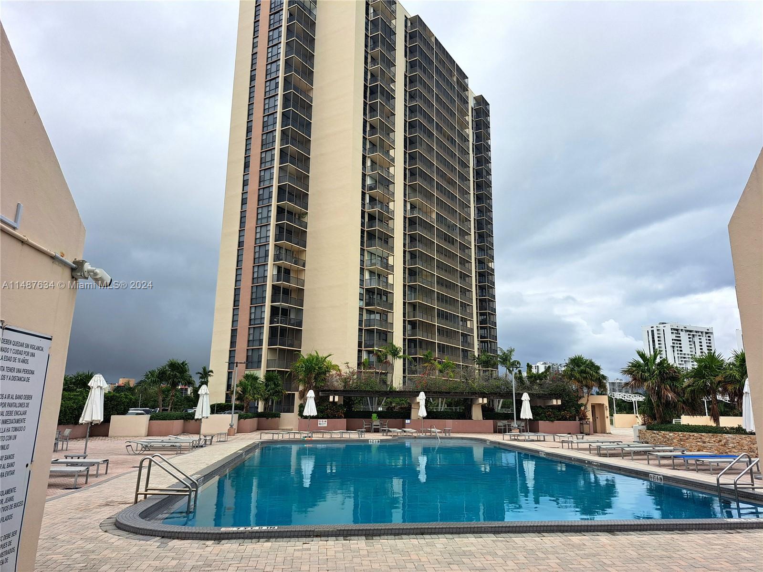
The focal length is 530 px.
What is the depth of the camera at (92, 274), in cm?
308.0
